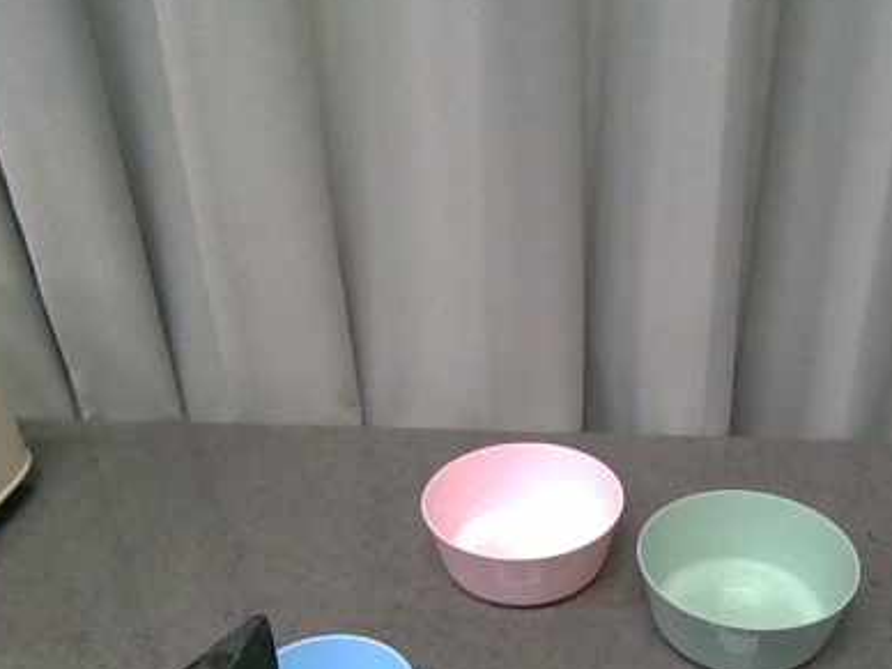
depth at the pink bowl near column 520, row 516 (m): 0.60
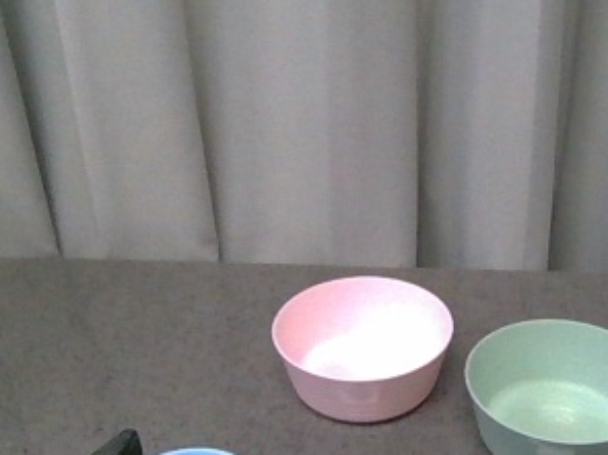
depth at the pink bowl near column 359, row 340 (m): 0.60
